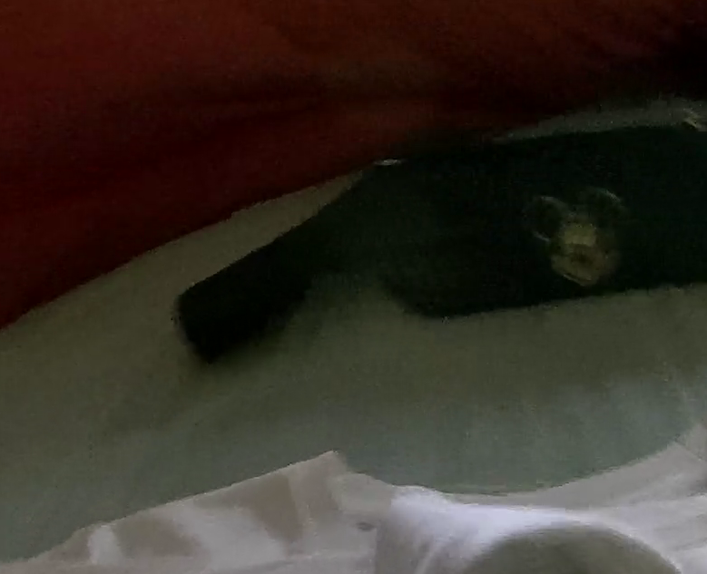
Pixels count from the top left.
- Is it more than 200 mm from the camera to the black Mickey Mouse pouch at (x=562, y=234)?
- Yep
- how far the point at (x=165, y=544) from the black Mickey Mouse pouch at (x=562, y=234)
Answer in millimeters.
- 229 mm
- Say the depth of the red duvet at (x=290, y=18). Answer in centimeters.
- 50.1 cm
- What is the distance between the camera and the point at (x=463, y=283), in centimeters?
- 34.1 cm
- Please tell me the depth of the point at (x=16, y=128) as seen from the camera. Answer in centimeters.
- 52.0 cm
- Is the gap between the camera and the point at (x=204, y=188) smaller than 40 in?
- Yep
